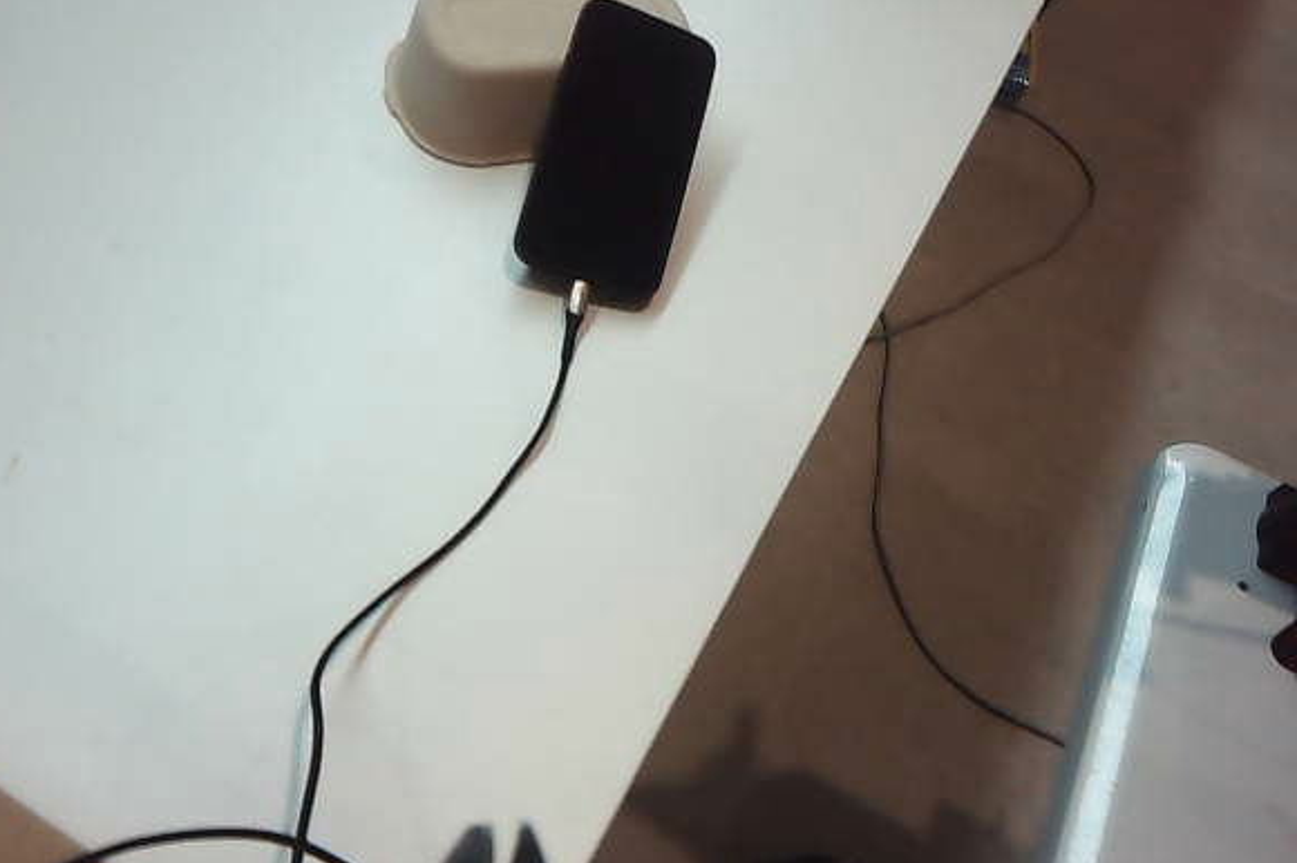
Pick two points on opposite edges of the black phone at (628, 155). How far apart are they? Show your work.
Actual span ≈ 8.0 cm
Opposite edges: (544, 133), (686, 171)
Span in the image = √((686 - 544)² + (171 - 133)²) = 147 px
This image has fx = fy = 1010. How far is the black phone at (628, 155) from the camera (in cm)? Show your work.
Depth = focal length · actual span / span in the image = 1010 · 8.0 / 147 = 55.0 cm
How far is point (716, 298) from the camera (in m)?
0.55
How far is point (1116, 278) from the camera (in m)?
1.70
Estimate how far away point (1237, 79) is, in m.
2.05
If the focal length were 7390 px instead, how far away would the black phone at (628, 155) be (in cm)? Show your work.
Depth = focal length · actual span / span in the image = 7390 · 8.0 / 147 = 402.2 cm
